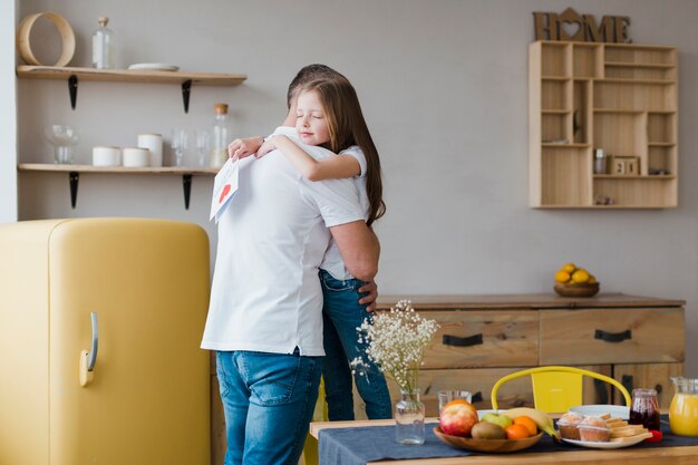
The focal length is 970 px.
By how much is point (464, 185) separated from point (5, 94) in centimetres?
212

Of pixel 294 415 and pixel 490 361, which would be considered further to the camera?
pixel 490 361

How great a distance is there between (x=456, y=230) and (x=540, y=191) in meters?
0.44

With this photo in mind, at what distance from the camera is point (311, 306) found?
2.32m

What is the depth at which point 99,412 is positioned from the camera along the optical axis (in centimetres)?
322

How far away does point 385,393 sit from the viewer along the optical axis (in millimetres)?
2543

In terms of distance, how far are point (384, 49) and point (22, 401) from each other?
2.31m

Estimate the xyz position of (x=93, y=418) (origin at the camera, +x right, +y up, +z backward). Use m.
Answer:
(-0.85, -0.62, -3.20)

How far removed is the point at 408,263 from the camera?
4582 millimetres

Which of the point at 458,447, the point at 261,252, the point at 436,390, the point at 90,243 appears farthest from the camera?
the point at 436,390

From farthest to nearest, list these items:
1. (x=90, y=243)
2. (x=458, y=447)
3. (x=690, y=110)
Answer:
(x=690, y=110) → (x=90, y=243) → (x=458, y=447)

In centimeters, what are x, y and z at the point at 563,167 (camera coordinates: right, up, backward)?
(106, 32, -477)

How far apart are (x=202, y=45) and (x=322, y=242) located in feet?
7.32

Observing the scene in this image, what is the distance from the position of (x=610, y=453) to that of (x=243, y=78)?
269 cm

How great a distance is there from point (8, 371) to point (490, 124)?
2.51 metres

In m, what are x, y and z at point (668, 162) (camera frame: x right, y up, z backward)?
(1.61, 0.35, -4.86)

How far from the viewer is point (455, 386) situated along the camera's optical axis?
4.09m

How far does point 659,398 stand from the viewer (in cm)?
430

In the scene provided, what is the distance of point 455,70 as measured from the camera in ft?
15.2

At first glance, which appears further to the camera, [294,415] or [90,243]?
[90,243]

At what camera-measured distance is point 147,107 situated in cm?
427

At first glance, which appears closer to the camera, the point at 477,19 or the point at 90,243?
the point at 90,243

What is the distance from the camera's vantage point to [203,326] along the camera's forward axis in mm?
3555
